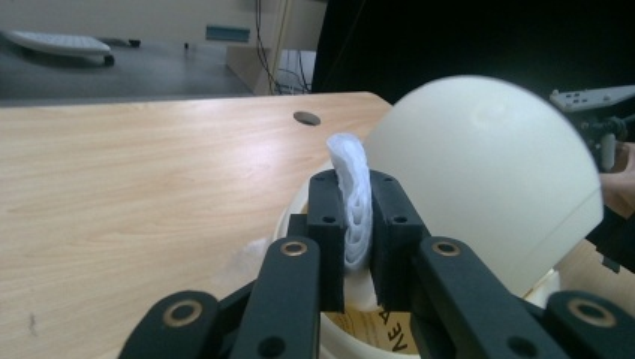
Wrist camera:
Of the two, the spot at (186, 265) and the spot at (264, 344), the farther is the spot at (186, 265).
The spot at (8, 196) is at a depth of 0.290 meters.
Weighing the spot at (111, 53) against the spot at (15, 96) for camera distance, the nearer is the spot at (15, 96).
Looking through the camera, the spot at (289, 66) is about 2.030 meters away.
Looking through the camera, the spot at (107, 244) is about 0.280 meters away.
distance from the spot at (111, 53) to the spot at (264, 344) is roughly 2.055 meters
